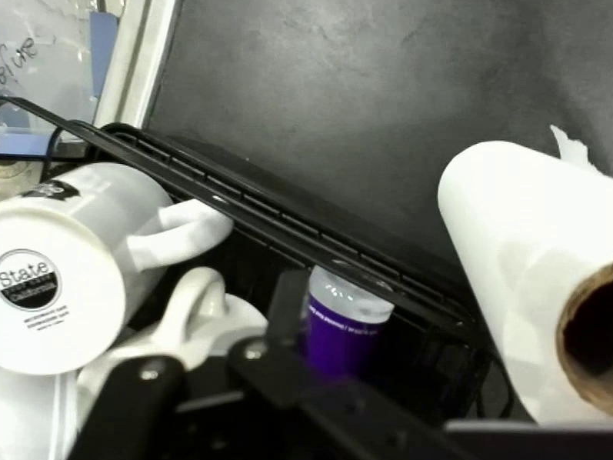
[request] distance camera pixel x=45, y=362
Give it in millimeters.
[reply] 284 millimeters
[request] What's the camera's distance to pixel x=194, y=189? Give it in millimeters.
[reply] 327 millimeters
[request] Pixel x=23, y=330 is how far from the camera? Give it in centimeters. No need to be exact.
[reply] 28 centimeters
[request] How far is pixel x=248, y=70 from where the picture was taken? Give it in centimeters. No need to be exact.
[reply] 39 centimeters
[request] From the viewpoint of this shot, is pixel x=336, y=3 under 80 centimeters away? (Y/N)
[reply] Y
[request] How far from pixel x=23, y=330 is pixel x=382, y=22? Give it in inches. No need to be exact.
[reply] 10 inches
